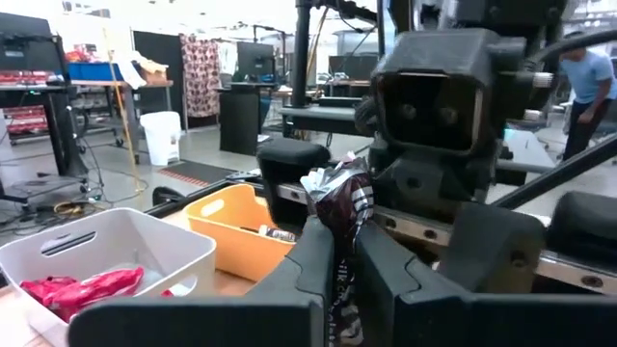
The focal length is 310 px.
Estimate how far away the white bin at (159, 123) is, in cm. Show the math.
Actual span ≈ 37.6 cm
Edge pixels: (147, 140), (179, 136)
Span in the image = √((179 - 147)² + (140 - 136)²) = 32 px
Distance = focal length × actual span / span in the image = 310 × 37.6 / 32 = 364.2 cm
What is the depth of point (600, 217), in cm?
11.1
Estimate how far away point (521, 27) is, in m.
0.16
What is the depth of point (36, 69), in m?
2.53
